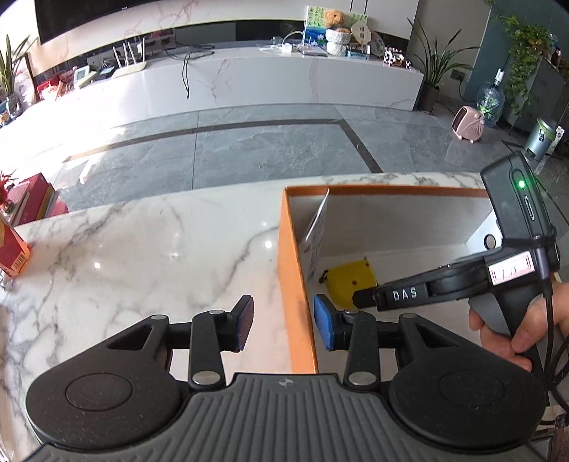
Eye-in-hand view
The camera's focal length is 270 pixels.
* **line length the surface at (177,259) to the surface at (209,106):** 1.174m
* **deeper of the surface at (75,250) and the surface at (209,106):** the surface at (209,106)
* **extra depth of the surface at (177,259) over the surface at (391,209):** 0.046m
* **farther of the surface at (155,329) and the surface at (289,84):** the surface at (289,84)
* **the surface at (224,55) distance to camera:** 1.042m
